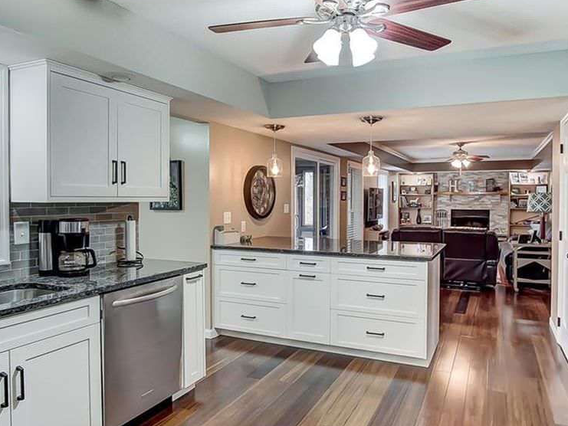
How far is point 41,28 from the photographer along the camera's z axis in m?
2.16

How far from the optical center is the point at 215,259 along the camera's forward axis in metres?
4.28

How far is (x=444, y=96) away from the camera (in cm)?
337

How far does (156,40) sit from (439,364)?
3.10 meters

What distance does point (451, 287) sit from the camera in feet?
21.1

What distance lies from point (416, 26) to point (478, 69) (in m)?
0.85

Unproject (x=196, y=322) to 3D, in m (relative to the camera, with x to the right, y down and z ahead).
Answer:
(-0.59, 0.74, 3.06)

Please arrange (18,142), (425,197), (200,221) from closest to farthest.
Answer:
(18,142)
(200,221)
(425,197)

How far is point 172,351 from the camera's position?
111 inches

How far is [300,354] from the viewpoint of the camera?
3770mm

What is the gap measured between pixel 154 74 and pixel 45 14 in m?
0.71

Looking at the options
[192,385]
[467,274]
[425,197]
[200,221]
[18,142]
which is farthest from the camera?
[425,197]

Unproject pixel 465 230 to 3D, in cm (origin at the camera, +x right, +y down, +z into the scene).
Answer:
(261, 25, 626)

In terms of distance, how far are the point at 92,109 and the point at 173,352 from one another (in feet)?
5.08

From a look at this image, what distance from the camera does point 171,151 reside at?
14.3 ft

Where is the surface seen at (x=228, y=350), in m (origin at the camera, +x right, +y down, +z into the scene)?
(-0.47, 1.19, 3.91)

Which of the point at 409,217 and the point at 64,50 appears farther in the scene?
the point at 409,217

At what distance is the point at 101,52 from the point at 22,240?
3.77ft

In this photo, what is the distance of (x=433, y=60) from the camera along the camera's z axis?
132 inches

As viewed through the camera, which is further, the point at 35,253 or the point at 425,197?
the point at 425,197

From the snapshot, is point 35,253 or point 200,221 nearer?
point 35,253

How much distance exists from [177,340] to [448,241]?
460 centimetres

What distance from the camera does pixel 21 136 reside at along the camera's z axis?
2.54 metres
